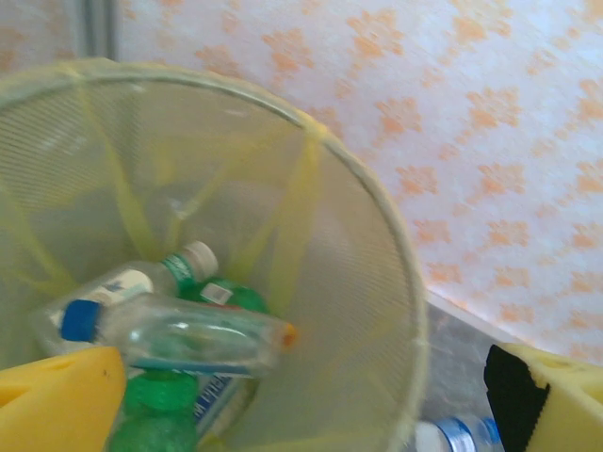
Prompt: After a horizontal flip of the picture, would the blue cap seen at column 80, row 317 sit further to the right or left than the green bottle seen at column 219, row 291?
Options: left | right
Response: right

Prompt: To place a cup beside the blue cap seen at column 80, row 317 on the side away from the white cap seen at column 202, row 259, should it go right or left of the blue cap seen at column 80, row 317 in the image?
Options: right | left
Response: left

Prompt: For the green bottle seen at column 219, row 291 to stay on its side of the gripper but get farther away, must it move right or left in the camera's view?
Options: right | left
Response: left

